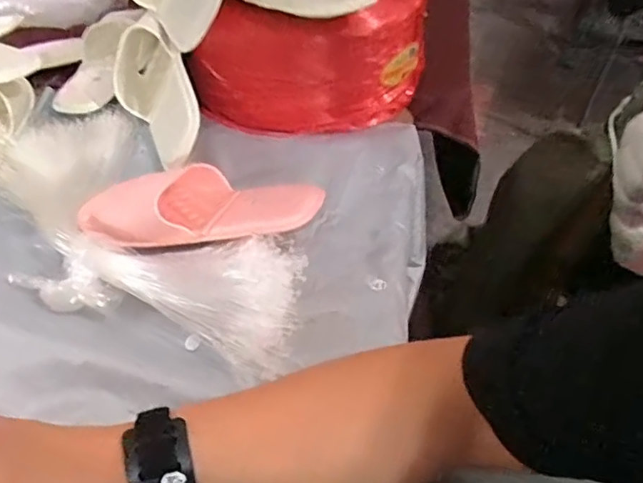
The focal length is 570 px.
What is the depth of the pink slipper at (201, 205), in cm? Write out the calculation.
Opposite edges: (78, 222), (324, 190)
True size across the view ≈ 23.4 cm
Apparent size = √((324 - 78)² + (222 - 190)²) = 248 px
Distance from the camera = focal length × true size / apparent size = 570 × 23.4 / 248 = 53.8 cm
